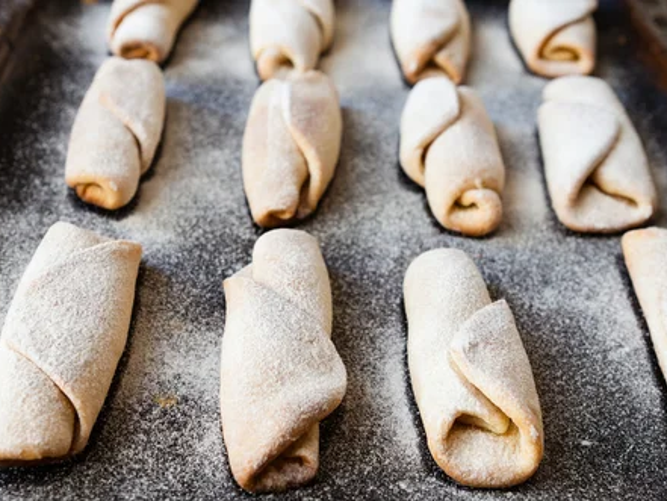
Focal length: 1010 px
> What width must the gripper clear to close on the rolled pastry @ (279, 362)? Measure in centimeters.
about 4.2 centimeters
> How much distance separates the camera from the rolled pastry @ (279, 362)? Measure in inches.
about 13.4 inches
